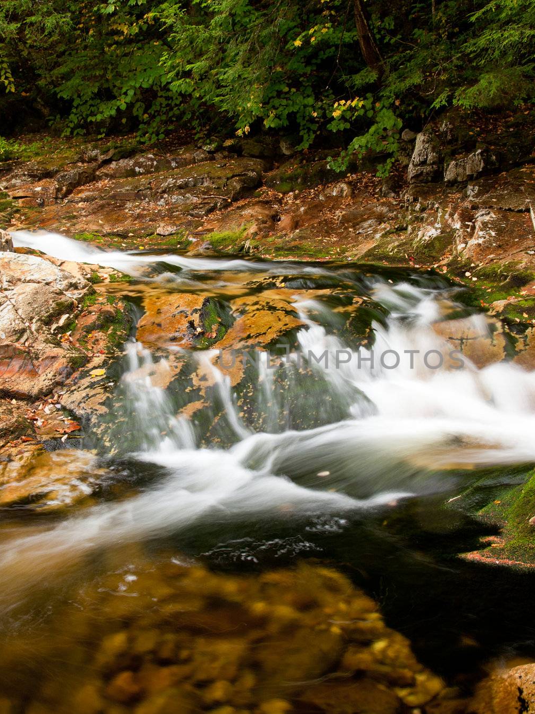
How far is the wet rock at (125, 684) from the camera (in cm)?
241.4
